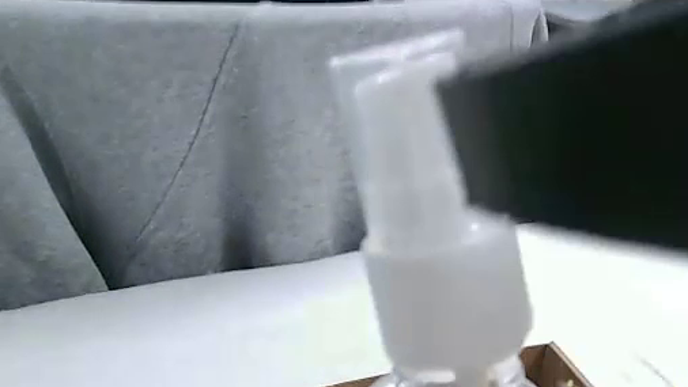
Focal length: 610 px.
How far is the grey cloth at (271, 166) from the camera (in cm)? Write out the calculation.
Real size: about 19.4 cm
Endpoints: (271, 4), (271, 264)
Size in the image = 264 - 4 = 260 px
Distance from the camera = focal length * real size / size in the image = 610 * 19.4 / 260 = 45.5 cm
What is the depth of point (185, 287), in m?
0.48
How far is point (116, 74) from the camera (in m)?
0.40
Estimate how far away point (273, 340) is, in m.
0.43
